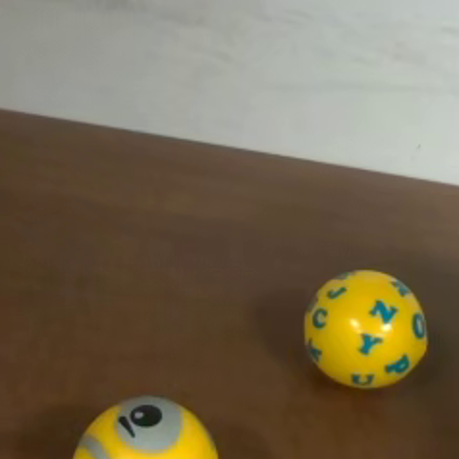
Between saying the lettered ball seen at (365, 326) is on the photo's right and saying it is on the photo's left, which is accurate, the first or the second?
the first
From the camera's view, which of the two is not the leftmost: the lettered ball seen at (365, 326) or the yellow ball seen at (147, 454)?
the lettered ball
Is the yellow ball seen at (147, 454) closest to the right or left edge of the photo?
left
